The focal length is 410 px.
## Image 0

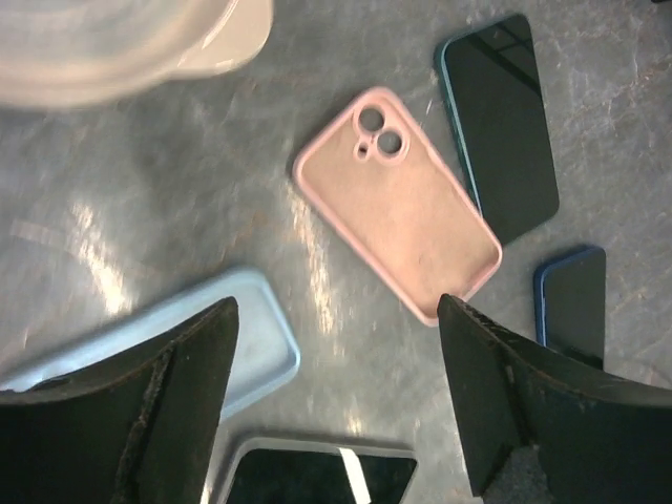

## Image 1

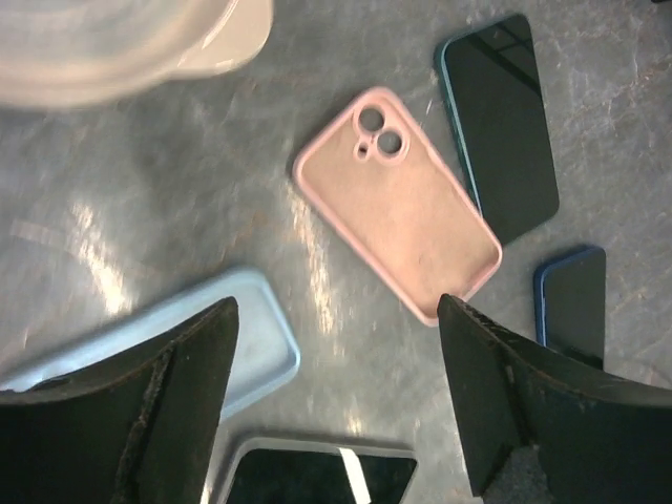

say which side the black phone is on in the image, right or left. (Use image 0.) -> right
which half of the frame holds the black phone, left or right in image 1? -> right
